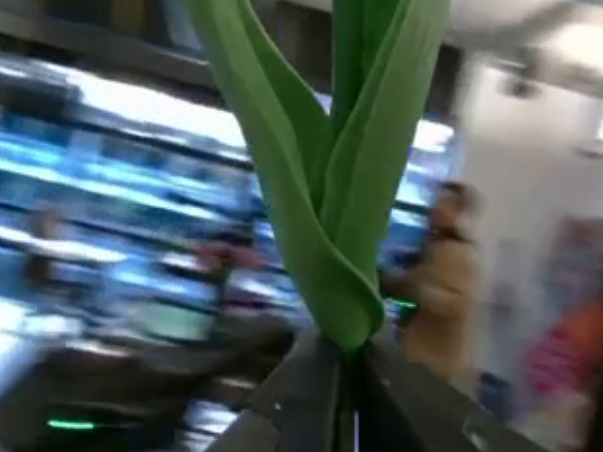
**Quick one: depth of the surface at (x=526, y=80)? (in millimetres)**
Estimated at 4698 mm.

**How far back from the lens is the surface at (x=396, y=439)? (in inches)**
Somewhere near 2.9 in.

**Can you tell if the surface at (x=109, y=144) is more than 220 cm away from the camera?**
Yes.

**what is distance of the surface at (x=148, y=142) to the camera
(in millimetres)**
Around 4796 mm.

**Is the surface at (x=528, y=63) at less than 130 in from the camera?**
No.

